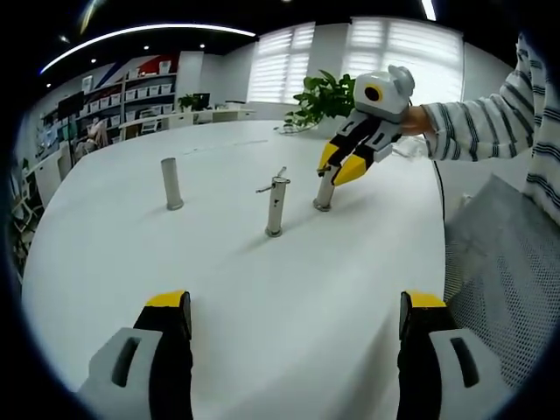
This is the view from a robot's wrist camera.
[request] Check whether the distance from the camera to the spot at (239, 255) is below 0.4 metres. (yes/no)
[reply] Yes
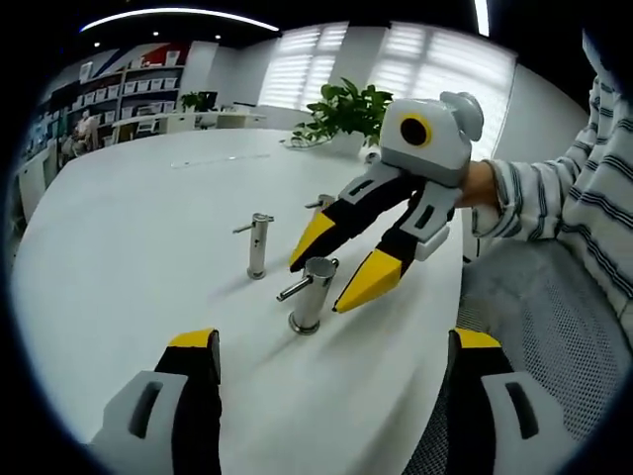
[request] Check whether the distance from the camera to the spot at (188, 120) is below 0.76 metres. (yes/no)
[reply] No
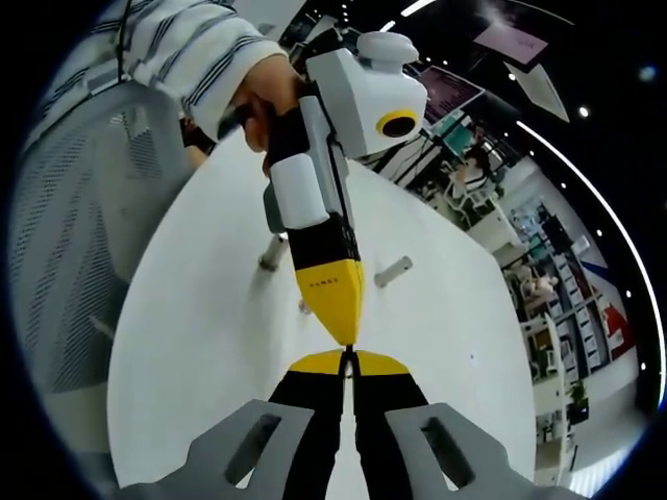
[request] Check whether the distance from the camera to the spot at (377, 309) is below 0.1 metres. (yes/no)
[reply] No
